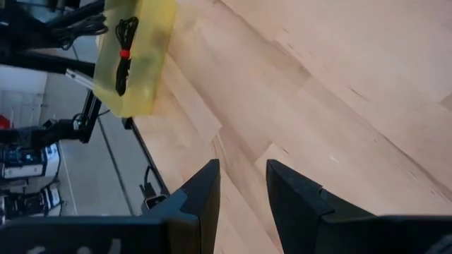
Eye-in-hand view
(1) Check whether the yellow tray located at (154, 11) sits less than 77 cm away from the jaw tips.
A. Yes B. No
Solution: A.
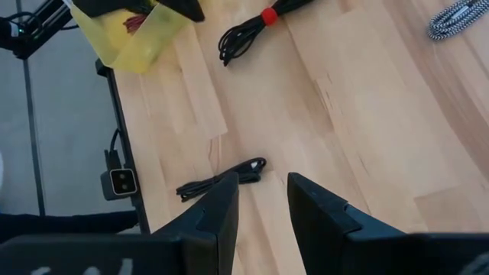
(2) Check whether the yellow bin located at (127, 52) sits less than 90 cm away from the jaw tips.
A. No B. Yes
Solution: B.
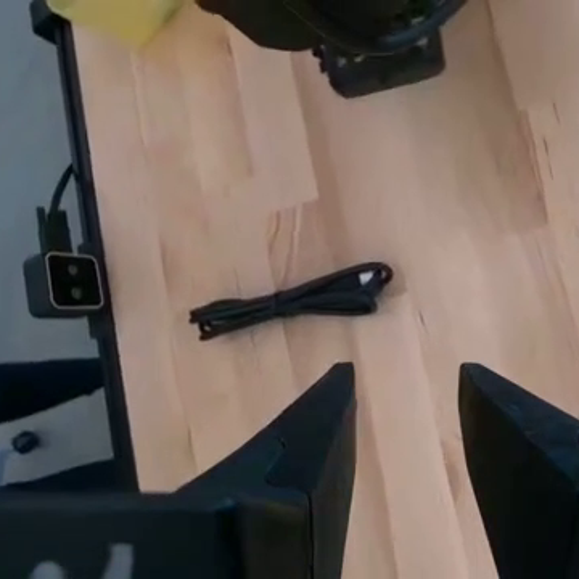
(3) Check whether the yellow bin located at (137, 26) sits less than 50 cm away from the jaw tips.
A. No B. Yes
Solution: B.
